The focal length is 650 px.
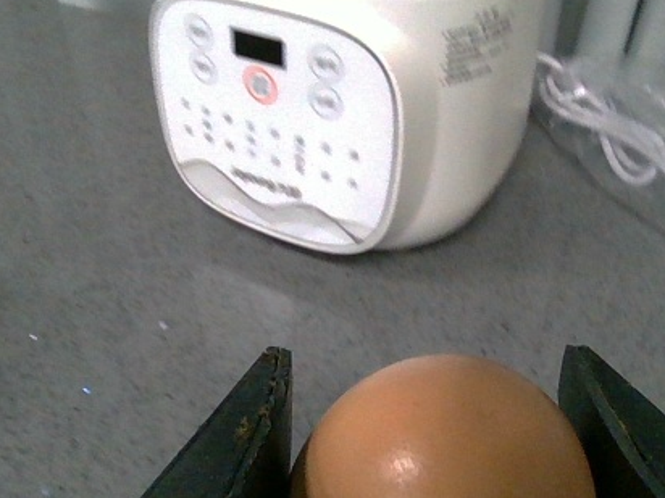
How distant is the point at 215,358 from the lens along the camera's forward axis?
33.0 cm

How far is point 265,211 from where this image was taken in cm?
36.4

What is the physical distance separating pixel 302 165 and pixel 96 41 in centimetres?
42.6

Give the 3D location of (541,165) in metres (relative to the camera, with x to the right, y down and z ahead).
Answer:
(0.157, -0.063, 0.473)

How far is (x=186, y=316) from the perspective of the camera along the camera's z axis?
1.158 ft

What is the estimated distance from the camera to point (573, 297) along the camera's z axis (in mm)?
365

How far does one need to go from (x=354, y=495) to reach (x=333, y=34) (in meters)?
0.238

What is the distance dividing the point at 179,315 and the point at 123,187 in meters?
0.138

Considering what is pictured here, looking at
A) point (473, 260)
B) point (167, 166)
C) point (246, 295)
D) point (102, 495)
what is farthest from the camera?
point (167, 166)

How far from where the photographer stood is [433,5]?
0.898ft

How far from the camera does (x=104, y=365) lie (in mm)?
327

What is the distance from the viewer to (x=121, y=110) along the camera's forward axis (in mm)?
538

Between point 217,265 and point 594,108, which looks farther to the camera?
point 594,108

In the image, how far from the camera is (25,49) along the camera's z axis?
63.3 cm

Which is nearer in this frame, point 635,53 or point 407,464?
point 407,464

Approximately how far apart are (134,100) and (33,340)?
0.275 metres

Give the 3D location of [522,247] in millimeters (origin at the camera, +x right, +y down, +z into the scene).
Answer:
(119, -1, 399)

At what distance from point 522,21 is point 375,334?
0.180 meters

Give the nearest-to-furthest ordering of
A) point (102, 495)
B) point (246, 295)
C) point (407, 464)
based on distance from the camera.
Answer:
point (407, 464) < point (102, 495) < point (246, 295)

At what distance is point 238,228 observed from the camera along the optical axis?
0.412 metres

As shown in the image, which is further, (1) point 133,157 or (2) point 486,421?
(1) point 133,157

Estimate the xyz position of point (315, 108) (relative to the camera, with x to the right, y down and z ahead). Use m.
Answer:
(-0.008, -0.067, 0.306)

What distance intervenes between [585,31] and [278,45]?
0.323 meters
